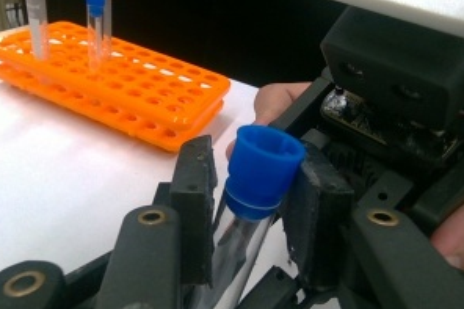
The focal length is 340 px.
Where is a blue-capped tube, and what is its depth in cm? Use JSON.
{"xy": [253, 163], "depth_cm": 8.2}
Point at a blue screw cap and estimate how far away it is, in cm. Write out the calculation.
Location: (253, 195)
Edges: (246, 218), (275, 129)
Size in pixels = √((275 - 246)² + (218 - 129)²) = 94 px
True size ≈ 2.5 cm
Depth = focal length × true size / size in pixels = 340 × 2.5 / 94 = 9.0 cm
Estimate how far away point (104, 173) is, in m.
0.30
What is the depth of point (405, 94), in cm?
10.7
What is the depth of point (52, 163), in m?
0.30
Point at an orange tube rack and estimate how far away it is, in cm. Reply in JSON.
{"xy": [151, 94], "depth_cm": 32.9}
